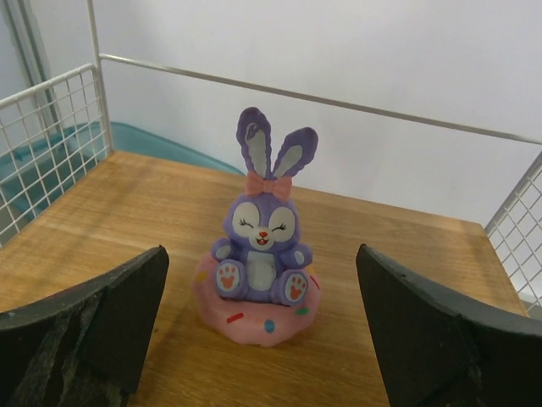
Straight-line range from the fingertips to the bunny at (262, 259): 0.9 centimetres.
